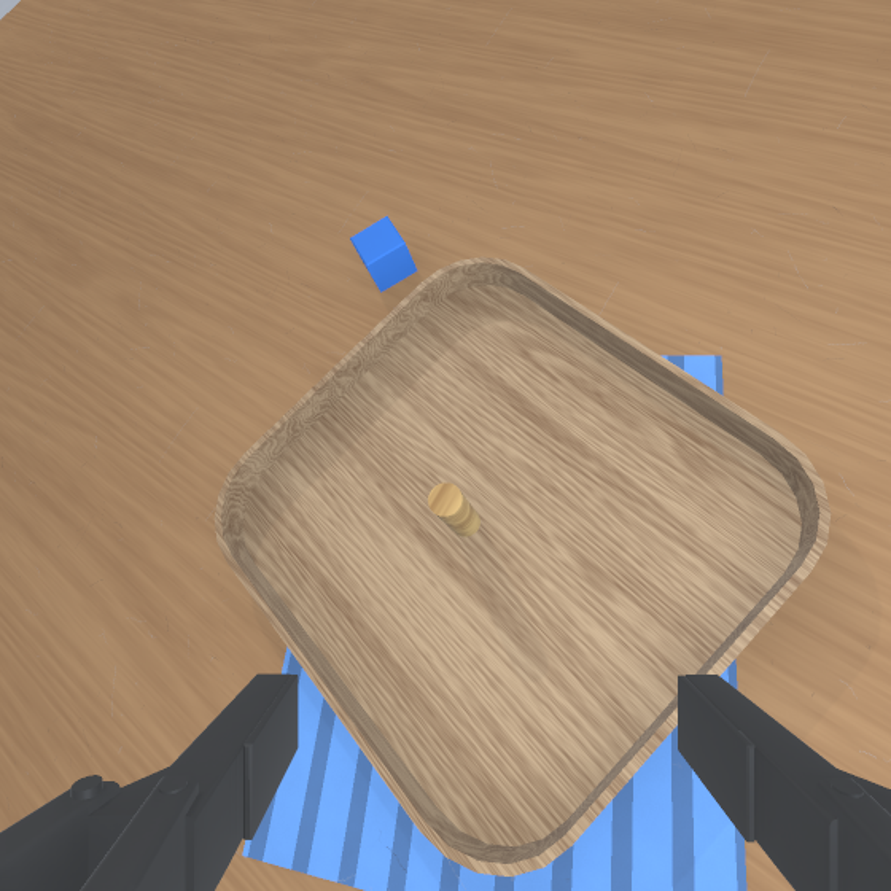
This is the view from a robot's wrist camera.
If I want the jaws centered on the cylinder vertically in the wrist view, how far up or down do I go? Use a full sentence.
In the gripper frame, the cylinder's up/down displacement from the approach line is 0.035 m up.

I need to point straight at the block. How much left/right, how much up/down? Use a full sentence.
To face the block head-on, the hand should translate 0.061 m left and 0.221 m up.

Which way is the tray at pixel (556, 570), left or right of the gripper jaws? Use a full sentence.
To reach the tray, the hand has to go right.

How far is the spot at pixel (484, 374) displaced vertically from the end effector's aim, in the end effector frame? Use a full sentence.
In the gripper frame, the vertical correction needed to align with the spot at pixel (484, 374) is 0.124 m up.

